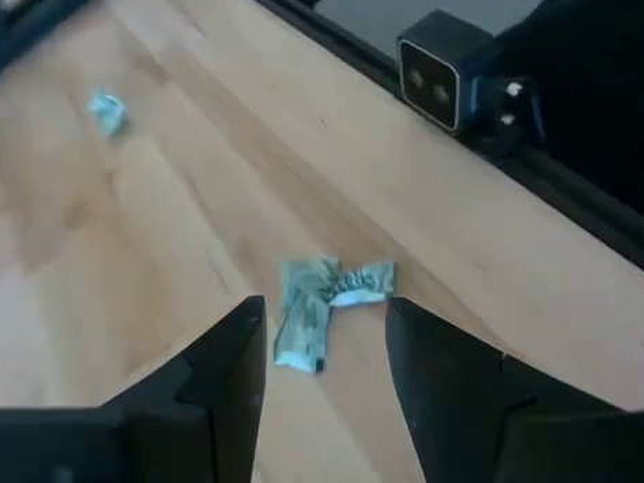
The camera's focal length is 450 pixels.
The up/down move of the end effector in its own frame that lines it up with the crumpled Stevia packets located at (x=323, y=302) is 0.053 m down.
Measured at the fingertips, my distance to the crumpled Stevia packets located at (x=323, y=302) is 0.119 m.
